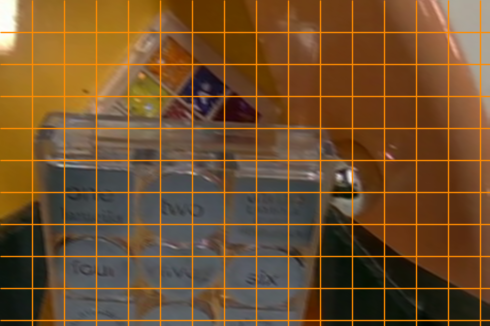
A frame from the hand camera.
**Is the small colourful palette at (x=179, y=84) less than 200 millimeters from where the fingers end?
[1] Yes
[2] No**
[1] Yes

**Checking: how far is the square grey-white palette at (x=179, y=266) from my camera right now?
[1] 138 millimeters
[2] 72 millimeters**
[1] 138 millimeters

